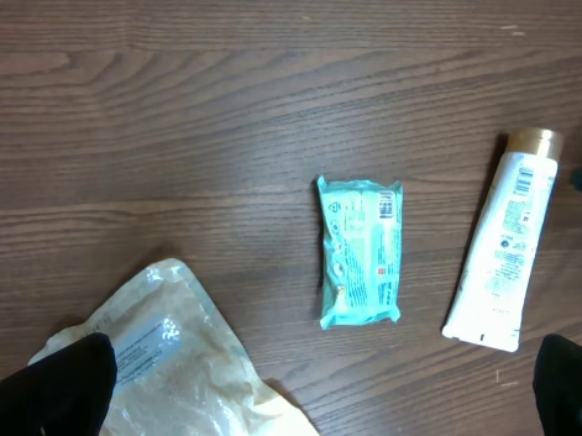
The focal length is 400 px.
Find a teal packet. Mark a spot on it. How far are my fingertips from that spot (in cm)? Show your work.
Where the fingertips would meet: pixel (314, 356), depth ≈ 9.5 cm
Teal packet: pixel (361, 205), depth ≈ 34.8 cm
Forward = object depth - fingertip depth = 34.8 - 9.5 = 25.3 cm
Right of the fingertips ≈ 3.8 cm
Down from the fingertips ≈ -4.2 cm
Straight-line distance = √(forward² + right² + down²) = √(25.3² + 3.8² + (-4.2)²) = 25.9 cm
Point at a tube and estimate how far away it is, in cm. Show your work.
Location: (485, 316)
Edge pixels: (479, 343), (527, 129)
Span in the image = √((527 - 479)² + (343 - 129)²) = 219 px
Actual span ≈ 21.1 cm
Depth = focal length · actual span / span in the image = 400 · 21.1 / 219 = 38.5 cm
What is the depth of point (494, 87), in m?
0.400
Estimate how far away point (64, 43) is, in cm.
31.9
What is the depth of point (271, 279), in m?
0.359
